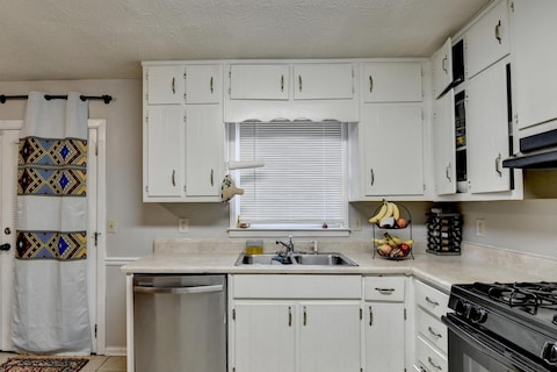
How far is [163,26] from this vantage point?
2189mm

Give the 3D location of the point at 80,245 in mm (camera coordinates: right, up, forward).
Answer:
(-1646, -502, 2866)

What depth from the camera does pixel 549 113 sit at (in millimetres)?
1501

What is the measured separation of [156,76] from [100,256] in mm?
1569

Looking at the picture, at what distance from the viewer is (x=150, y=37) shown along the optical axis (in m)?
2.33

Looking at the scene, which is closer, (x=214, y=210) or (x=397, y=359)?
(x=397, y=359)

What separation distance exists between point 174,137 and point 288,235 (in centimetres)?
118

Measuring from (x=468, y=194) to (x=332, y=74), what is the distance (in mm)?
1268

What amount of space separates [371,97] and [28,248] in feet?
9.74

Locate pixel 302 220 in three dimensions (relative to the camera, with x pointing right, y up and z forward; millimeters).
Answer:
(199, -294, 2938)

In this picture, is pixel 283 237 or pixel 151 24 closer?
pixel 151 24

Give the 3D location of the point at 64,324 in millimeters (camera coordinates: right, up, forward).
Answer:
(-1756, -1140, 2781)

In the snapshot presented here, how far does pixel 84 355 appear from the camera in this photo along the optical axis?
2.82 meters

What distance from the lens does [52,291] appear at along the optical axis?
2810 mm

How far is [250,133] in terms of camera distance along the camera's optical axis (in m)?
2.98

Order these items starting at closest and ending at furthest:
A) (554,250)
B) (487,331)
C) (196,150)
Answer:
(487,331) < (554,250) < (196,150)

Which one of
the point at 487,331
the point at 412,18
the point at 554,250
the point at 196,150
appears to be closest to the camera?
the point at 487,331

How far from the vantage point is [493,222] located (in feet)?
7.55

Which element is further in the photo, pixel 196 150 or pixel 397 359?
pixel 196 150

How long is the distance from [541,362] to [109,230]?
117 inches

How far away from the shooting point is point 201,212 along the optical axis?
9.57ft

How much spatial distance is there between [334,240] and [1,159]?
2940mm

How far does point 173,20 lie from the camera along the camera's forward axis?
213 centimetres
